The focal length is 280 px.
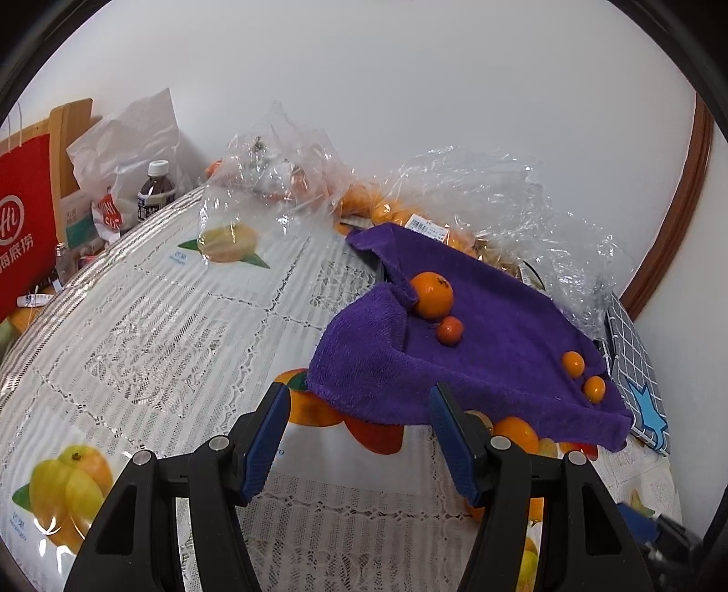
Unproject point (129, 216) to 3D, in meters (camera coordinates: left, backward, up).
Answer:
(0.354, -0.301, 0.153)

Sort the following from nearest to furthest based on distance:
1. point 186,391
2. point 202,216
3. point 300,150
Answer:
point 186,391 < point 202,216 < point 300,150

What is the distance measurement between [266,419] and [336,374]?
6.8 centimetres

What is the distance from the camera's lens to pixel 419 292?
0.227 meters

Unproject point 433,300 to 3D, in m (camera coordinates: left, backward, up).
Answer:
(-0.061, -0.225, 0.013)

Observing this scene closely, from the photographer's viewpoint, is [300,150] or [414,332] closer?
[414,332]

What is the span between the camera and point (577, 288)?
34.8 centimetres

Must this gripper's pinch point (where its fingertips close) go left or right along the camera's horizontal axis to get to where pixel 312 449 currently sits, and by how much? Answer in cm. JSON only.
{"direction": "left", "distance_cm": 2.4}

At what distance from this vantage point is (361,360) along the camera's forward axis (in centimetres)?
15.1

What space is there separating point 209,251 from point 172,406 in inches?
5.53

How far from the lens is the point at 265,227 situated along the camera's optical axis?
26.2 centimetres

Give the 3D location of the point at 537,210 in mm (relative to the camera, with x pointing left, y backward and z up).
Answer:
(-295, -371, 176)

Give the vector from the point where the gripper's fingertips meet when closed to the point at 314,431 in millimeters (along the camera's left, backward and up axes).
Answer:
(23, -7, -26)

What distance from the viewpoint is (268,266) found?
0.232 meters

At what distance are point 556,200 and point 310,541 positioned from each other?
61.6 cm

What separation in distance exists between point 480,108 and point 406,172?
189 millimetres

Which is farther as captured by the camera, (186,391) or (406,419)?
(406,419)

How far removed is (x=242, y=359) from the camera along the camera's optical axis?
0.511ft

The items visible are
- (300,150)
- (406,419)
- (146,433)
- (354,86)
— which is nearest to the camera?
(146,433)

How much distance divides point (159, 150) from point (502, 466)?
49.8 centimetres

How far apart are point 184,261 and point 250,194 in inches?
3.85

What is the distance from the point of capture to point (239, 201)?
0.766 feet

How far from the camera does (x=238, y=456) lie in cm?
6.8

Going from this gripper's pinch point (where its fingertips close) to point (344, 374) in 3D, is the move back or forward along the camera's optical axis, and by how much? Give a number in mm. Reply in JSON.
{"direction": "forward", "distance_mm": 21}

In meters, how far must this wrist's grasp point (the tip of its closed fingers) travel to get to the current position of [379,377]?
0.023

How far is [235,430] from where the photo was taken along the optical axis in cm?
8.0
